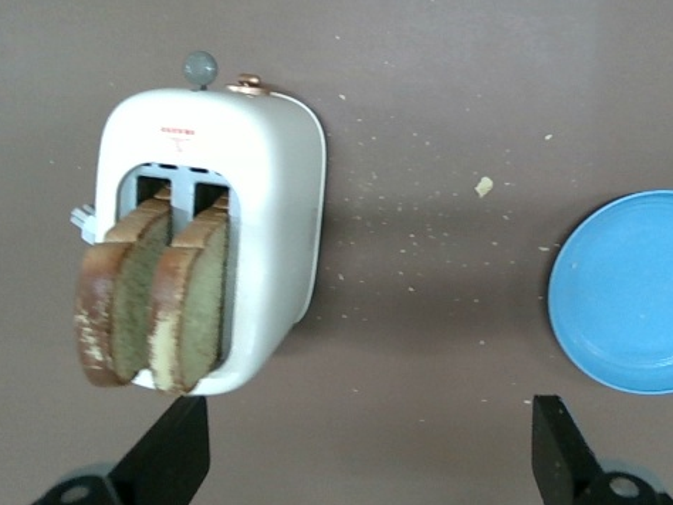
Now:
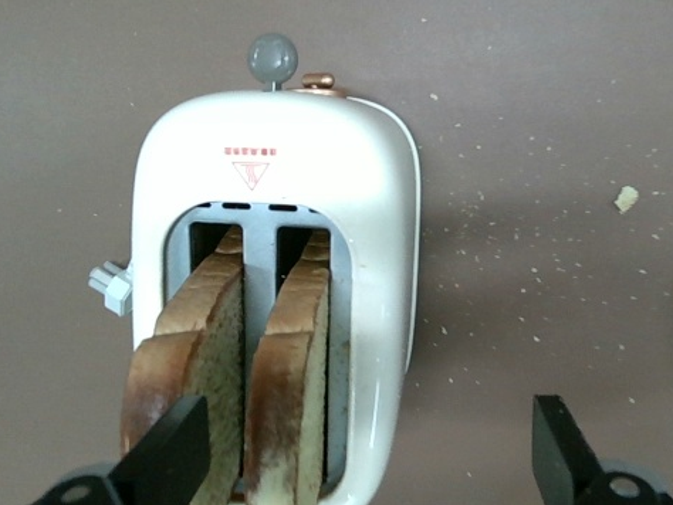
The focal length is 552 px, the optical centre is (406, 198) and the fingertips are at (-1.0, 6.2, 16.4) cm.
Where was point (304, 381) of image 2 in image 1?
[189, 274]
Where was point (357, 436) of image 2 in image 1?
[240, 328]
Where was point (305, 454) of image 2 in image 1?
[194, 326]
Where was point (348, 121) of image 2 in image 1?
[246, 115]
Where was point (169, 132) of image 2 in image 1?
[125, 114]
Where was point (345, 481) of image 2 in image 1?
[230, 359]
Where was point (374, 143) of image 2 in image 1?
[263, 132]
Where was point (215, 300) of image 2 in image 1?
[145, 225]
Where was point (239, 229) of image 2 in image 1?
[169, 182]
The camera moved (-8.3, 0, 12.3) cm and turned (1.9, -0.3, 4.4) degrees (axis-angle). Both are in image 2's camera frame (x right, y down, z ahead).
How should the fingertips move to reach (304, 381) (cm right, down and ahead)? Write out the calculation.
In image 1: (189, 274)
Lens distortion: small
Without the rotation = (189, 274) rotated by (-1.9, 0.3, -4.4) degrees = (198, 309)
Shift in x = 198 − 304 = -106 px
Pixels from centre = 198 − 406 = -208 px
Depth = (focal length × move right − pixels from centre × move ahead) / shift = (552 × (-8.3) − (-208) × 12.3) / (-106) = (-4581.6 − (-2558.4)) / (-106) = -2023.2 / (-106) = 19.1 cm
Right of the camera = (x − centre x) × depth / focal length = (304 − 406) × 19.1 / 552 = -3.5 cm
Down from the camera = (y − centre y) × depth / focal length = (381 − 198) × 19.1 / 552 = 6.3 cm
From the fingertips = (right, down, depth) − fingertips = (-3.5, 6.3, 19.1) − (-1.0, 6.2, 16.4) = (-2.5, 0.1, 2.7) cm
Would closing now pinch that exact spot? no
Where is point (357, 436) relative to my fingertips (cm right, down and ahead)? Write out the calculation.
In image 1: (240, 328)
Lens distortion: small
Without the rotation = (240, 328) rotated by (-1.9, 0.3, -4.4) degrees = (253, 360)
Shift in x = 253 − 357 = -104 px
Pixels from centre = 253 − 406 = -153 px
Depth = (focal length × move right − pixels from centre × move ahead) / shift = (552 × (-8.3) − (-153) × 12.3) / (-104) = (-4581.6 − (-1881.9)) / (-104) = -2699.7 / (-104) = 26.0 cm
Right of the camera = (x − centre x) × depth / focal length = (357 − 406) × 26.0 / 552 = -2.3 cm
Down from the camera = (y − centre y) × depth / focal length = (436 − 198) × 26.0 / 552 = 11.2 cm
From the fingertips = (right, down, depth) − fingertips = (-2.3, 11.2, 26.0) − (-1.0, 6.2, 16.4) = (-1.3, 5.0, 9.6) cm
Would closing now pinch that exact spot? no
